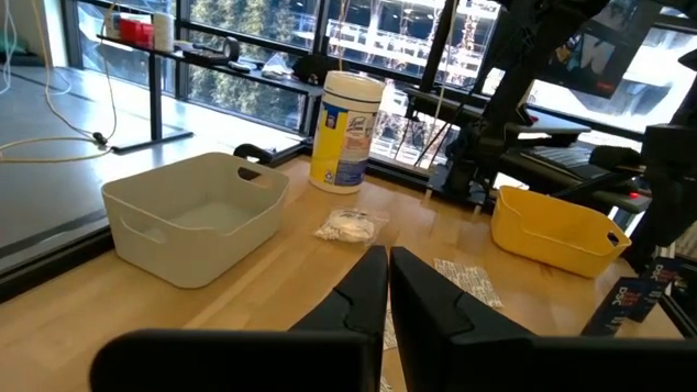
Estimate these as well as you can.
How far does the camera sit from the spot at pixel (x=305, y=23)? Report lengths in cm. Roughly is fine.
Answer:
From where the picture was taken, the spot at pixel (x=305, y=23) is about 328 cm away.
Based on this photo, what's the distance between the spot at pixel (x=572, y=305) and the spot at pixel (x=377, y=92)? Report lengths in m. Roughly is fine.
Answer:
A string stretched from the spot at pixel (x=572, y=305) to the spot at pixel (x=377, y=92) would measure 0.45 m.
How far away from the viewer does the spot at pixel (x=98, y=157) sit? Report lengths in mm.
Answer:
The spot at pixel (x=98, y=157) is at a depth of 2410 mm.
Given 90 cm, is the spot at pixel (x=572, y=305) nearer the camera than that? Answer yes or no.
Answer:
yes
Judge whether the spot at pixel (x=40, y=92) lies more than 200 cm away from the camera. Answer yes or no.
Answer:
yes
